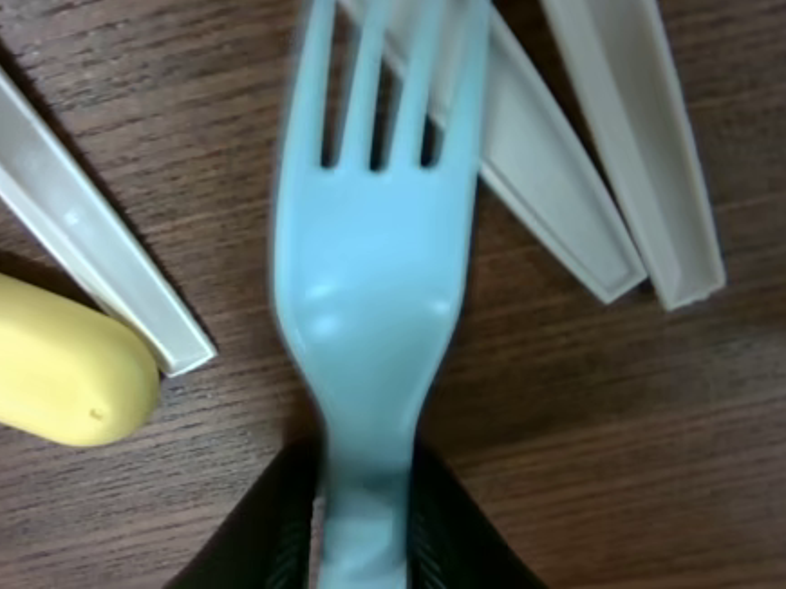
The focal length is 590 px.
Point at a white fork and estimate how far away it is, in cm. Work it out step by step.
Position in the image: (373, 226)
Edges: (274, 260), (462, 281)
Size in pixels = √((462 - 274)² + (281 - 260)²) = 189 px
True size ≈ 2.5 cm
Distance from the camera = focal length · true size / size in pixels = 590 · 2.5 / 189 = 7.8 cm
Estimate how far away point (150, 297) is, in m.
0.08
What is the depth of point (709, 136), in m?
0.07
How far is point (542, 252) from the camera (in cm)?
8.1
